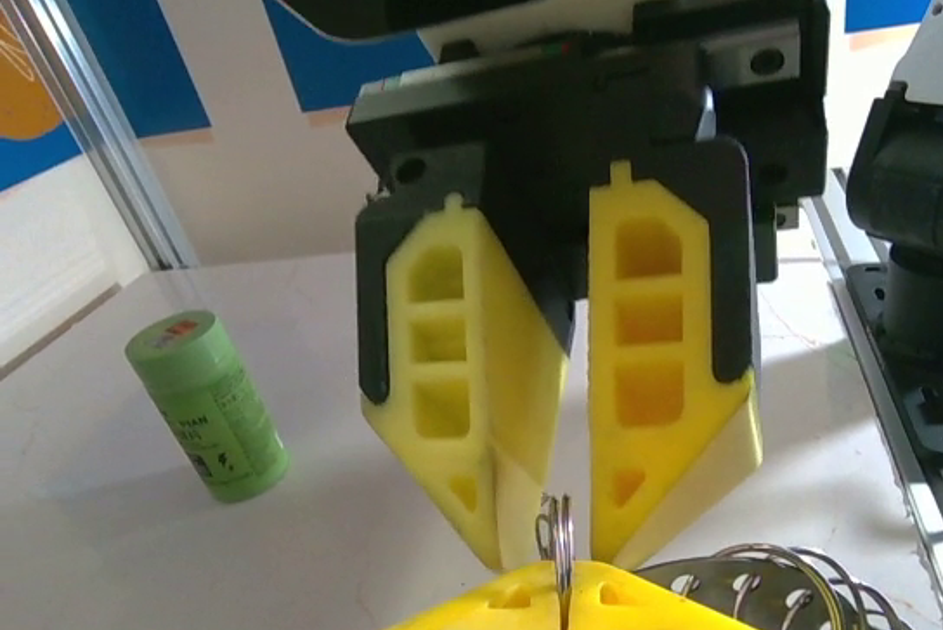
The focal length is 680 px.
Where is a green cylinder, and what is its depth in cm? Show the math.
Location: (186, 363)
Endpoints: (161, 320), (264, 489)
Size in pixels = sqrt((264 - 161)**2 + (489 - 320)**2) = 198 px
Physical size ~ 11.4 cm
Distance from the camera = focal length * physical size / size in pixels = 680 * 11.4 / 198 = 39.2 cm
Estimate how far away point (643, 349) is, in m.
0.107
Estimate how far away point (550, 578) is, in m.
0.085
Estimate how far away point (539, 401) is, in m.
0.142
